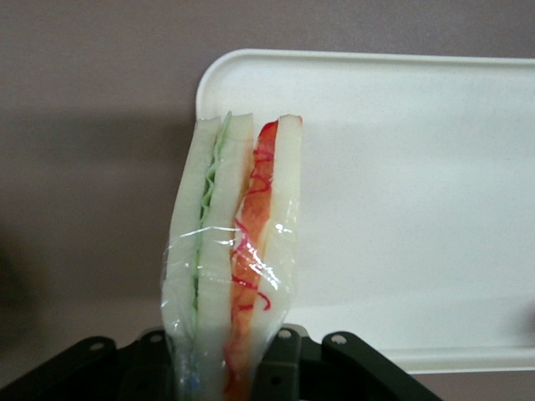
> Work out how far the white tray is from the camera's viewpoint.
10.1 inches.
